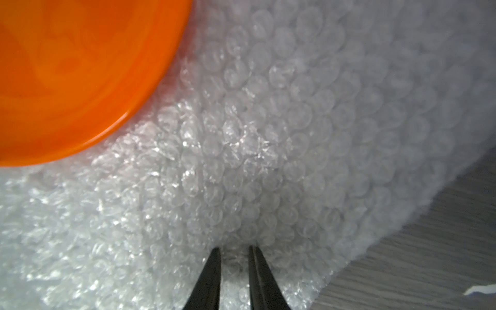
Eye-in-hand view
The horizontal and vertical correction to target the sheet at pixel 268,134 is 1.1 cm to the right and 5.9 cm up.
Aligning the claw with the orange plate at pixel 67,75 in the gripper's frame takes 7.3 cm to the left and 8.4 cm up.
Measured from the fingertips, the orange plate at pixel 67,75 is 11.2 cm away.
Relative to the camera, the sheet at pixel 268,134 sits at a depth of 8.2 cm.
